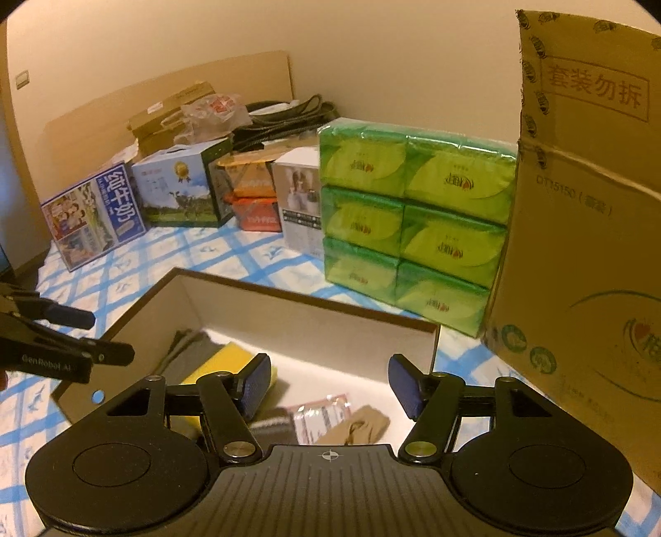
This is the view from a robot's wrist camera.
the box at x=313, y=326 camera range ... 0.329 meters.
the surface at x=220, y=211 depth estimate ... 0.730 meters.
the tan sock at x=364, y=428 camera range ... 0.281 meters.
camera-to-surface at x=349, y=144 distance ... 0.380 meters.
the surface at x=198, y=139 distance from viewpoint ... 1.048 meters.
